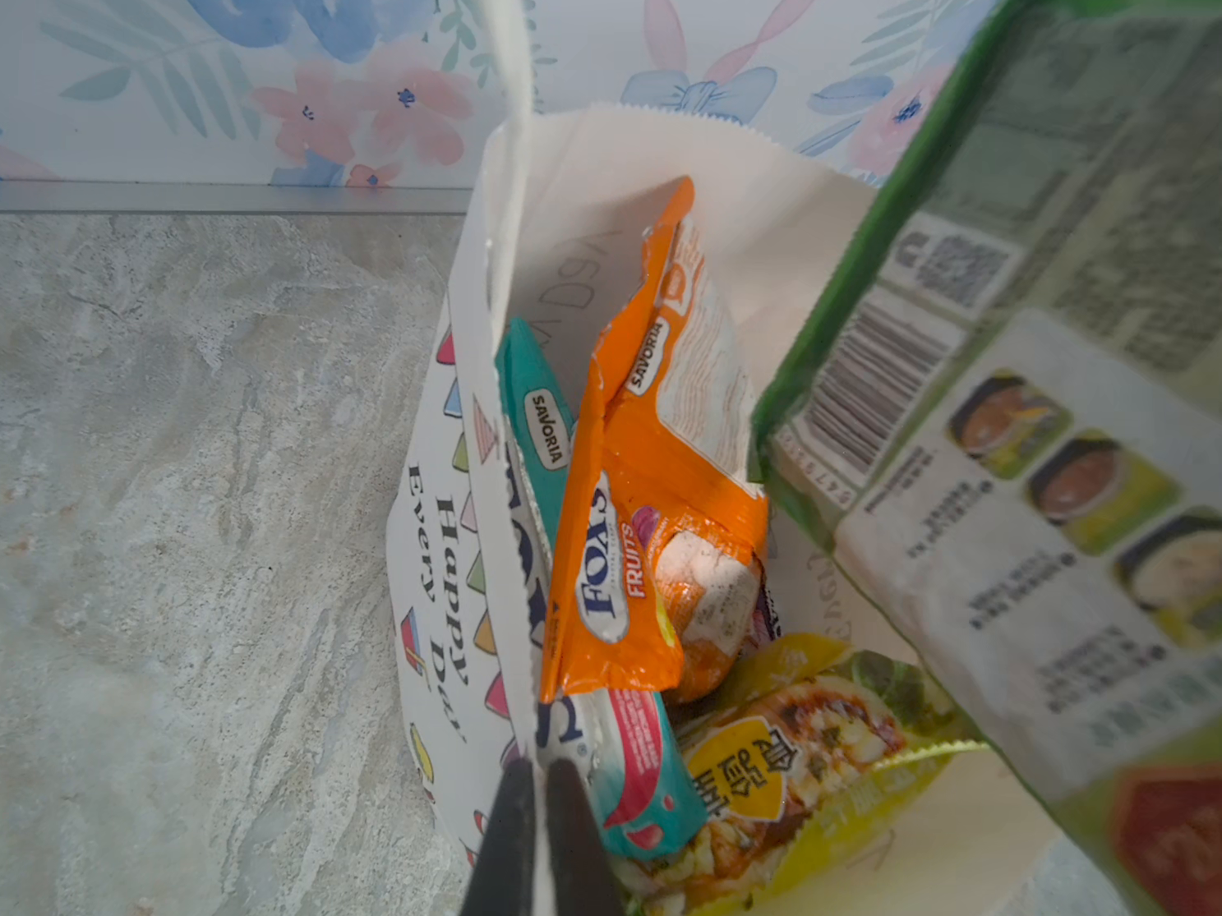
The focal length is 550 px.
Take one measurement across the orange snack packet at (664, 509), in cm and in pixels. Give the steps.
Actual size ≈ 11.6 cm
Edges: (642, 690), (698, 242)
Size in the image = √((698 − 642)² + (690 − 242)²) = 451 px
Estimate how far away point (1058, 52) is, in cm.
7.8
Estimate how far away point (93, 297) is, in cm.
33.7
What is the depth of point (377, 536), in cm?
34.6
